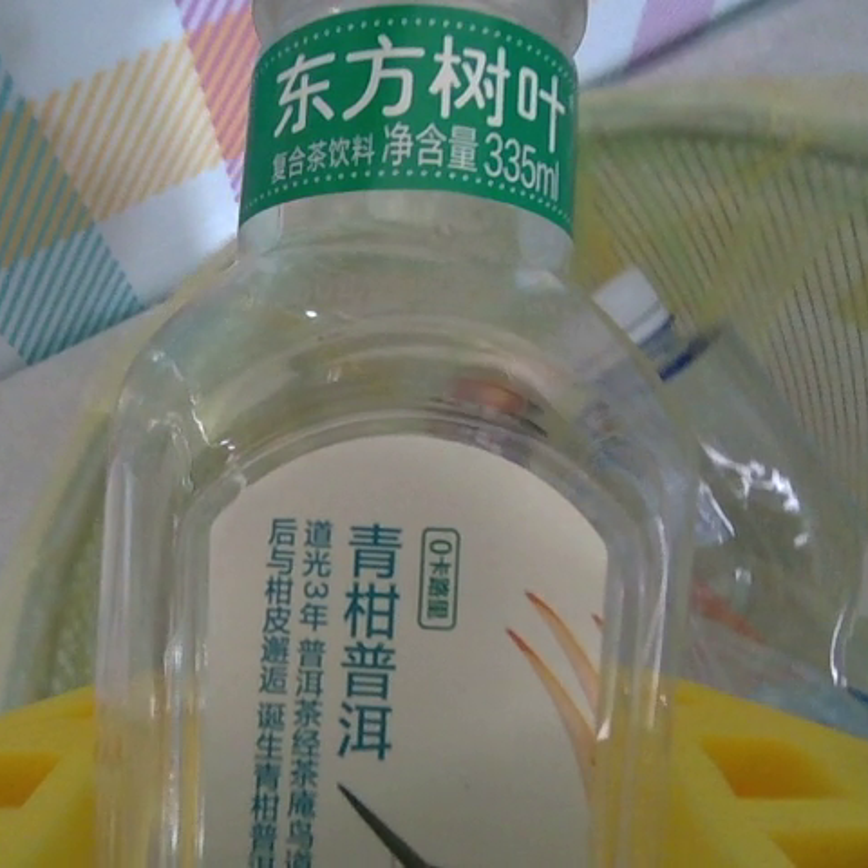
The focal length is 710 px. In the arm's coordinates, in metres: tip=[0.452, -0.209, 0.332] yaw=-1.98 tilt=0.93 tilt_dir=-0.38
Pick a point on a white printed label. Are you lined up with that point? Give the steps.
White printed label: pixel (409, 586)
Spot straight below the gripper: (366, 705)
Gap right in the picture ≈ 0.006 m
Gap up in the picture ≈ 0.005 m
Picture right, in the arm's axes = (cos(yaw), sin(yaw)) = (cos(-1.98), sin(-1.98)) = (-0.398, -0.917)
Picture up, in the arm's axes = (-sin(yaw), cos(yaw)) = (0.917, -0.398)
Move = gap right * picture right + gap up * picture up = 0.006 * (-0.398, -0.917) + 0.005 * (0.917, -0.398) = (0.002, -0.007) m
New position = tip + move = (0.452, -0.209) + (0.002, -0.007) = (0.454, -0.216) m
Length of the move = sqrt(0.002^2 + (-0.007)^2) = 0.007 m
Lined up (within 0.02 m)? 0.007 < 0.02, so yes
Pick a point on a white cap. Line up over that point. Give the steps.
White cap: pixel (630, 299)
Spot straight below the gripper: (366, 705)
Gap right in the picture ≈ 0.072 m
Gap up in the picture ≈ 0.111 m
Picture right, in the arm's axes = (cos(yaw), sin(yaw)) = (cos(-1.98), sin(-1.98)) = (-0.398, -0.917)
Picture up, in the arm's axes = (-sin(yaw), cos(yaw)) = (0.917, -0.398)
Move = gap right * picture right + gap up * picture up = 0.072 * (-0.398, -0.917) + 0.111 * (0.917, -0.398) = (0.073, -0.110) m
New position = tip + move = (0.452, -0.209) + (0.073, -0.110) = (0.525, -0.319) m
Length of the move = sqrt(0.073^2 + (-0.110)^2) = 0.132 m
Lined up before moving (within 0.02 m)? 0.132 >= 0.02, so no
